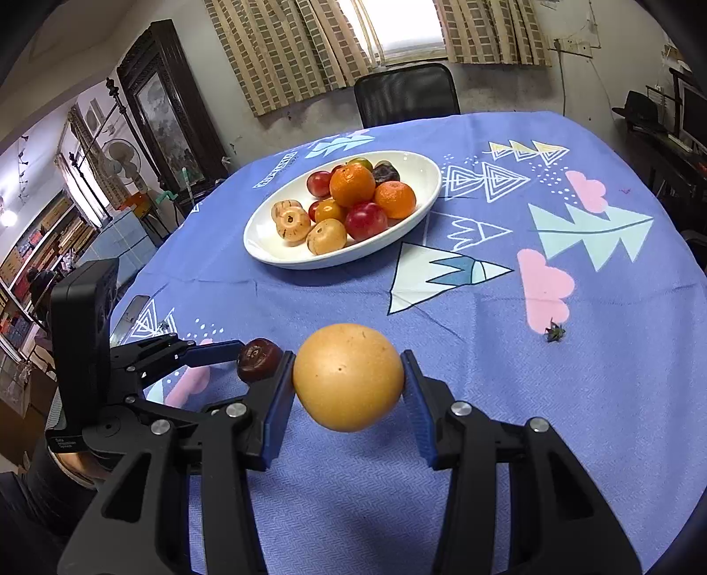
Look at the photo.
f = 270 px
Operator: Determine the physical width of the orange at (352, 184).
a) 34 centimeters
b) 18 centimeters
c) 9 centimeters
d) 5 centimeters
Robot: d) 5 centimeters
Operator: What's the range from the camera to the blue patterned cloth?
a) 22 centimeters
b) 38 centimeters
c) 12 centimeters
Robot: a) 22 centimeters
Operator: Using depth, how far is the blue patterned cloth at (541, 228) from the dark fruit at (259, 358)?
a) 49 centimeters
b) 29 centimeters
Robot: b) 29 centimeters
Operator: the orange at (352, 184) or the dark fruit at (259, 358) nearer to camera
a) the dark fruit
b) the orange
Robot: a) the dark fruit
